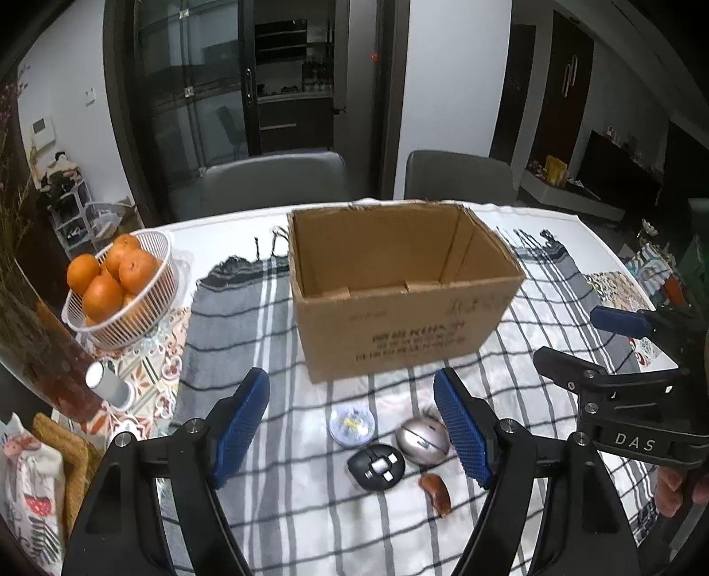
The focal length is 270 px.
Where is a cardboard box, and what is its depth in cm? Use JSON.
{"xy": [429, 290], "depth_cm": 21.9}
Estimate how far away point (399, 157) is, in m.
1.327
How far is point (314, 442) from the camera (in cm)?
27.1
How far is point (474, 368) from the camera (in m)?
0.336
